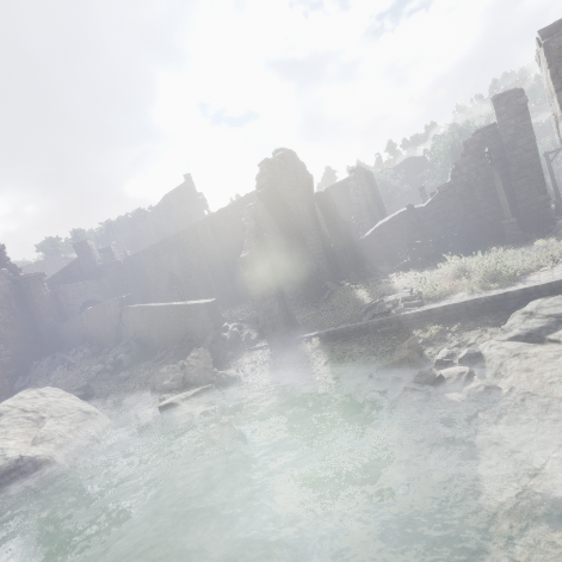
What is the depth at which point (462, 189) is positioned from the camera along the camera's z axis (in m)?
20.9

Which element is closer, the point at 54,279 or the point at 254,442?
the point at 254,442

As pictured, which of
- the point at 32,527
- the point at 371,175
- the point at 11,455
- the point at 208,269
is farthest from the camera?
the point at 371,175

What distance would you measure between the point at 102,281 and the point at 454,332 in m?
29.5

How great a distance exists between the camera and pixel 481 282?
12896 mm

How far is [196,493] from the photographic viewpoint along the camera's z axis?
8691 mm

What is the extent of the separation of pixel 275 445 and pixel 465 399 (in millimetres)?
4775

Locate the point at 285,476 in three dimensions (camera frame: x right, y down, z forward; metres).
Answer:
(0.11, 4.54, 8.50)

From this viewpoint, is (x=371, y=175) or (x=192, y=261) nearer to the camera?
(x=192, y=261)

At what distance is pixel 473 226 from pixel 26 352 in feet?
95.0

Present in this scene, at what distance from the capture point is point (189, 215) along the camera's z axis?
66889mm

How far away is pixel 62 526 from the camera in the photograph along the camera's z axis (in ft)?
32.5

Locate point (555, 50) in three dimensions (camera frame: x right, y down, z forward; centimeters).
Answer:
(666, -554, 987)

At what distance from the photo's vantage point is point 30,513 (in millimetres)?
9510

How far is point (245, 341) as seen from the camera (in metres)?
16.2

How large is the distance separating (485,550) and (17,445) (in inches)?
466

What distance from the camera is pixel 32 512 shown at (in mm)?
9551

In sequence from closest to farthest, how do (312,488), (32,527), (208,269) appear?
(312,488) → (32,527) → (208,269)

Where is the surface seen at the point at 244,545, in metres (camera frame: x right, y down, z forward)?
(-0.73, 5.20, 7.08)

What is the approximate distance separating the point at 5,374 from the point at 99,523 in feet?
60.1

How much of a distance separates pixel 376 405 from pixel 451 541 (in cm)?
369

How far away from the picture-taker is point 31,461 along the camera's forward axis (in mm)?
10046

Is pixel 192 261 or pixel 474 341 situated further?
pixel 192 261
